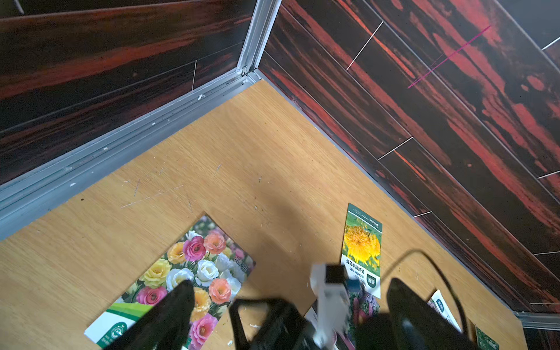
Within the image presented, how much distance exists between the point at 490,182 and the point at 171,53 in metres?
0.73

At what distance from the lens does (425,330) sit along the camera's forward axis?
0.207 feet

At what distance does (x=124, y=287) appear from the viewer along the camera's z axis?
25.3 centimetres

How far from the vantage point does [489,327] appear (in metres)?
0.56

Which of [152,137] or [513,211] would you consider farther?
[513,211]

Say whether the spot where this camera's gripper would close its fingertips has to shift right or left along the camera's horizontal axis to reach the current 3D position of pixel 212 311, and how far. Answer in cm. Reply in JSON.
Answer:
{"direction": "left", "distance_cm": 10.7}

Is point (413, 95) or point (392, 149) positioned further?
point (392, 149)

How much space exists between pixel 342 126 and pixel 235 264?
0.42 metres

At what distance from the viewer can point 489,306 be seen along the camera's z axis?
0.61 meters

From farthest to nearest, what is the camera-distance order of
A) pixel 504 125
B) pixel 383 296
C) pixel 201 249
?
pixel 504 125 → pixel 201 249 → pixel 383 296

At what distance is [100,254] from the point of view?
0.837 feet

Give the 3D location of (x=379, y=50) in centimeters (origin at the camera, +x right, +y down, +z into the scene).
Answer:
(19.0, -24.0, 39.7)

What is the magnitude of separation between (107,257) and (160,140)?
7.76 inches

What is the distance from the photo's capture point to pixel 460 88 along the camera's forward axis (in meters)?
0.38

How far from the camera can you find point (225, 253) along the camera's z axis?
0.32m

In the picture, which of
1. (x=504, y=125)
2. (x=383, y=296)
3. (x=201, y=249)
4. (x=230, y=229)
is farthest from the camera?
(x=504, y=125)

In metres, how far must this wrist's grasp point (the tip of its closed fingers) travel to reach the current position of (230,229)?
0.27

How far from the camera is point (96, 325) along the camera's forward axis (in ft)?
0.75

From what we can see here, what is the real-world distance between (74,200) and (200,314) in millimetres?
226

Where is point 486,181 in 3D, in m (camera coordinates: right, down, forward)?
(0.472, 0.011, 0.462)

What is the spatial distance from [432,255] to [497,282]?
0.27m

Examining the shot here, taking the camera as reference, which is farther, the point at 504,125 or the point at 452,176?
the point at 452,176

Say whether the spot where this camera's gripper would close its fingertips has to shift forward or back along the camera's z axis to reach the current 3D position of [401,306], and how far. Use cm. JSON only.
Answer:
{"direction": "back", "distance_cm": 2.0}

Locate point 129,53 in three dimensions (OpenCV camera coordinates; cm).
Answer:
(-23.5, -17.3, 29.4)

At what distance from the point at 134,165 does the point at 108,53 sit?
0.15 metres

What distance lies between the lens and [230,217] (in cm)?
35.5

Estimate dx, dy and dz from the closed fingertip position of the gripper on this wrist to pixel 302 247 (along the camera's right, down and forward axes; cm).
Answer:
(3.3, 8.3, 29.9)
